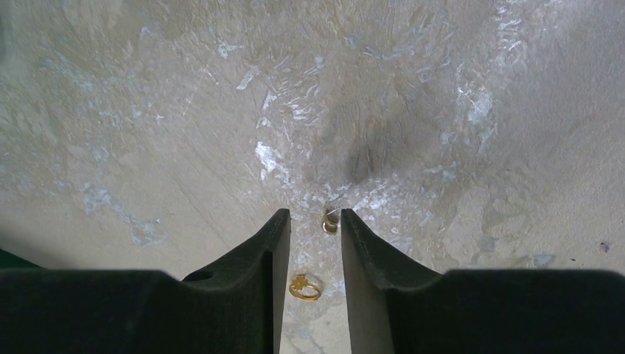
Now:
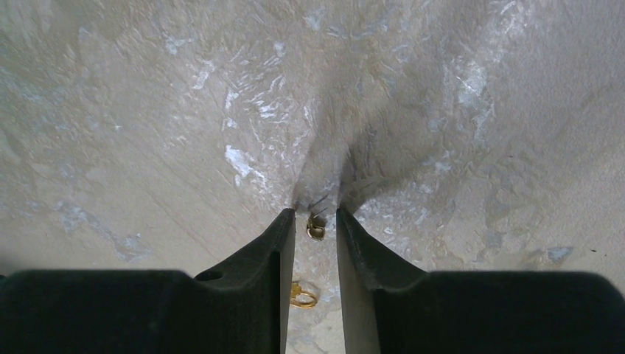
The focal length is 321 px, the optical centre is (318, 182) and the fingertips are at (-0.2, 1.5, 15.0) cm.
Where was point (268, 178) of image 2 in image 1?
[292, 174]
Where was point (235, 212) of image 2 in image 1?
[255, 204]
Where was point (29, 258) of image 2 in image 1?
[43, 237]
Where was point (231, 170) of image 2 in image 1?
[259, 165]
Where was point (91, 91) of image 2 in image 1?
[141, 83]
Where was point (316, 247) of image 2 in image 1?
[327, 242]
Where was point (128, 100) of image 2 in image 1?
[174, 94]
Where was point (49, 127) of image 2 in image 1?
[93, 113]
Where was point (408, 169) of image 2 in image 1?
[419, 175]
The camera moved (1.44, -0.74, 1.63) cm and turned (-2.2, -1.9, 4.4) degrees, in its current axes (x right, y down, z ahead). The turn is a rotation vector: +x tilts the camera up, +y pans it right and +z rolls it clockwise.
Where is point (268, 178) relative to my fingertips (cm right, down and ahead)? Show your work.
Match in image 1: (292, 174)
Lens distortion: small
With the camera's turn undone = (292, 174) rotated by (2.2, 1.9, -4.4) degrees = (302, 163)
Parallax in x = 302 − 268 = 34 px
Pixels from centre = 302 − 318 = -16 px
Depth = (focal length × move right − pixels from centre × move ahead) / parallax = (321 × 1.44 − (-16) × 1.63) / 34 = (462.24 − (-26.08)) / 34 = 488.32 / 34 = 14.4 cm
Right of the camera = (x − centre x) × depth / focal length = (268 − 318) × 14.4 / 321 = -2.2 cm
Down from the camera = (y − centre y) × depth / focal length = (178 − 182) × 14.4 / 321 = -0.2 cm
From the fingertips = (right, down, depth) − fingertips = (-2.2, -0.2, 14.4) − (-0.2, 1.5, 15.0) = (-2.0, -1.7, -0.6) cm
Between the fingers? maybe
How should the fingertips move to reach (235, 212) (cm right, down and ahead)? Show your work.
Match in image 1: (255, 204)
Lens distortion: small
With the camera's turn undone = (255, 204) rotated by (2.2, 1.9, -4.4) degrees = (267, 196)
Parallax in x = 267 − 235 = 32 px
Pixels from centre = 267 − 318 = -51 px
Depth = (focal length × move right − pixels from centre × move ahead) / parallax = (321 × 1.44 − (-51) × 1.63) / 32 = (462.24 − (-83.13)) / 32 = 545.37 / 32 = 17.0 cm
Right of the camera = (x − centre x) × depth / focal length = (235 − 318) × 17.0 / 321 = -4.4 cm
Down from the camera = (y − centre y) × depth / focal length = (212 − 182) × 17.0 / 321 = 1.6 cm
From the fingertips = (right, down, depth) − fingertips = (-4.4, 1.6, 17.0) − (-0.2, 1.5, 15.0) = (-4.2, 0.1, 2.0) cm
Between the fingers? maybe
